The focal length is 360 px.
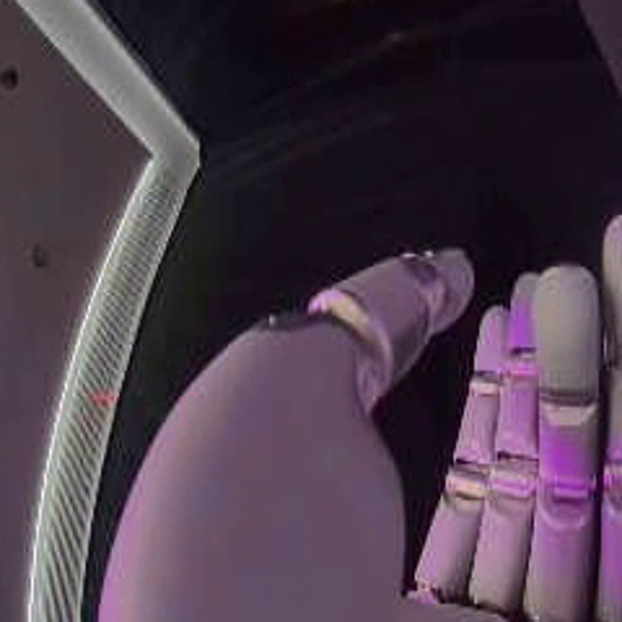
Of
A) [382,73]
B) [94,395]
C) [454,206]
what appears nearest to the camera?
[454,206]

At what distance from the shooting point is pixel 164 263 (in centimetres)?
165.0

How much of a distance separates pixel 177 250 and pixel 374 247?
107.5 cm

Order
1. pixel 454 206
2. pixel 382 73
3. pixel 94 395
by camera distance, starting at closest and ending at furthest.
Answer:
pixel 454 206, pixel 382 73, pixel 94 395

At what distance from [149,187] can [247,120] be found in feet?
2.154

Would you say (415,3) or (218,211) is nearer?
(415,3)

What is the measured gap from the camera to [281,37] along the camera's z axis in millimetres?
1240

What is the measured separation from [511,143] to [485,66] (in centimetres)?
26.7

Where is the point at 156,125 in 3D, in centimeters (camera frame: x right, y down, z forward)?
(-81.6, -77.7, 172.3)

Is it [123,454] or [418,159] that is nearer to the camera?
[418,159]

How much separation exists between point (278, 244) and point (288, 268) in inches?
3.94

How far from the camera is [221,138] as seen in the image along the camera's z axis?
1.658 metres

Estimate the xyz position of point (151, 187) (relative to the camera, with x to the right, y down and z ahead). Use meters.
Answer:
(-0.867, -0.544, 1.830)

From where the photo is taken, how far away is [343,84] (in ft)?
3.827

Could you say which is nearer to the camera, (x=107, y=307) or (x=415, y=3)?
(x=415, y=3)

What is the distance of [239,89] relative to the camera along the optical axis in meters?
1.482

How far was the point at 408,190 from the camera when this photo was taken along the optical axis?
0.830 meters

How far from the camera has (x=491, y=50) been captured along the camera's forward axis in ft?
2.727

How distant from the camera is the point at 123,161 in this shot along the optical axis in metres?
1.814

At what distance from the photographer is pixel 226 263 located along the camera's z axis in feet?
4.094

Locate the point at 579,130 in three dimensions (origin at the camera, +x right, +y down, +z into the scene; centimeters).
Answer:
(56.9, -36.2, 60.9)

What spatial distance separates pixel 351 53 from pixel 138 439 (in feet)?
4.696

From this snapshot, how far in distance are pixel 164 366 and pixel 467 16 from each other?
1.443 metres
